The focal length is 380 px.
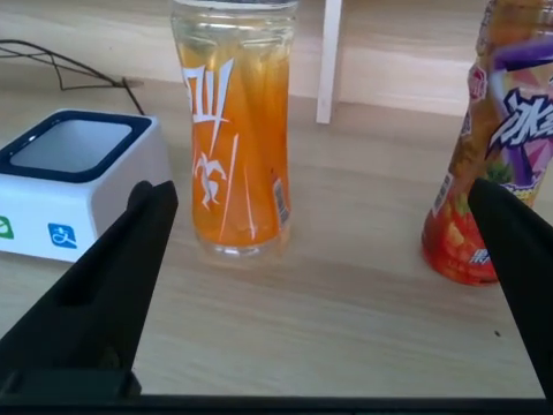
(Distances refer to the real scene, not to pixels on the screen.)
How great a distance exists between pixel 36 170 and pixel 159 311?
0.127 meters

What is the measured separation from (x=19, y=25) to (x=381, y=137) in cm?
65.5

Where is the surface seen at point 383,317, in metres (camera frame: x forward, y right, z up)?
(0.238, 0.068, -0.070)

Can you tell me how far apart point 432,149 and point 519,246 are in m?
0.365

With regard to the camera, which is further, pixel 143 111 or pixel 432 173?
pixel 143 111

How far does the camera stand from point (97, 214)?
246 mm

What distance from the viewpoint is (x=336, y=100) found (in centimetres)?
54.5

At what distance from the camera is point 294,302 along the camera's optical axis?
0.247 meters

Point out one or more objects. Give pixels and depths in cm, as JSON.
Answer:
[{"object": "orange drink bottle", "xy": [235, 137], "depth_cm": 21.5}, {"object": "red tea bottle", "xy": [507, 150], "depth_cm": 19.1}, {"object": "white barcode scanner", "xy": [59, 182], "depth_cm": 24.6}]

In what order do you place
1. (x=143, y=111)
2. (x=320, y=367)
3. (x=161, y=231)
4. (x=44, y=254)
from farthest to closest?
(x=143, y=111), (x=44, y=254), (x=320, y=367), (x=161, y=231)

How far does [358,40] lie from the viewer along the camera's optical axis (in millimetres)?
534

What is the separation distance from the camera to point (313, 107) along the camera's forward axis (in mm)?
533

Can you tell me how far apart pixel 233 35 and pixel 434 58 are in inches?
16.67

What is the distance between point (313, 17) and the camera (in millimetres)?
517

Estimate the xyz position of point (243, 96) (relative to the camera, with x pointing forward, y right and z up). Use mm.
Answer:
(202, -17, 59)

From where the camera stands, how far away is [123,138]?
288 mm

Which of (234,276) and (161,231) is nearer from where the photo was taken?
(161,231)

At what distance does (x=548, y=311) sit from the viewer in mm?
81
